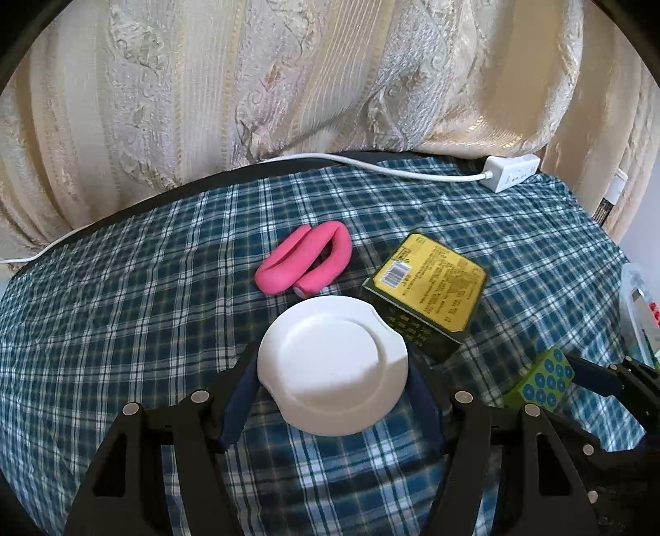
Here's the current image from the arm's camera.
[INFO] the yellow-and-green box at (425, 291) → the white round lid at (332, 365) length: 7 cm
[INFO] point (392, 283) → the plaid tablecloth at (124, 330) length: 21 cm
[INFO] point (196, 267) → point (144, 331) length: 7 cm
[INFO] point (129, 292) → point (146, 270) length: 3 cm
